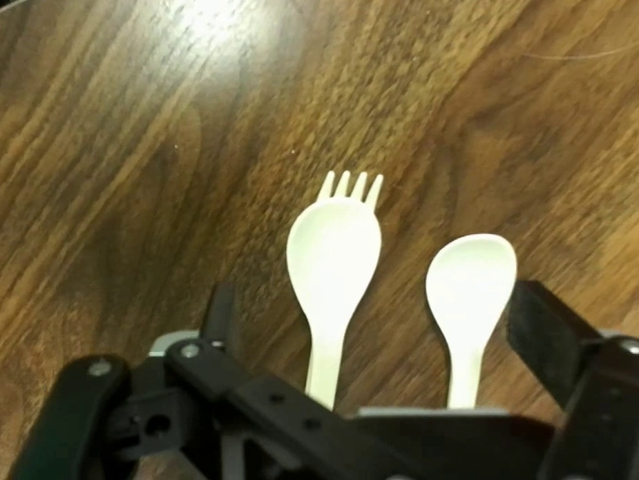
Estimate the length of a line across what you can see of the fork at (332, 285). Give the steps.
Real size ≈ 3.2 cm
Opposite edges: (290, 274), (363, 294)
Size in pixels = √((363 - 290)² + (294 - 274)²) = 76 px
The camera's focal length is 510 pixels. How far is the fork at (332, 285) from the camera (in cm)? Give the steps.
Depth = focal length · real size / size in pixels = 510 · 3.2 / 76 = 21.5 cm
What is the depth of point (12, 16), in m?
0.174
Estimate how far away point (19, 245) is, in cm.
19.8
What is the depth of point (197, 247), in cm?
20.4
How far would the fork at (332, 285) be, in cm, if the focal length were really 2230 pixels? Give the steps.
Depth = focal length · real size / size in pixels = 2230 · 3.2 / 76 = 93.9 cm
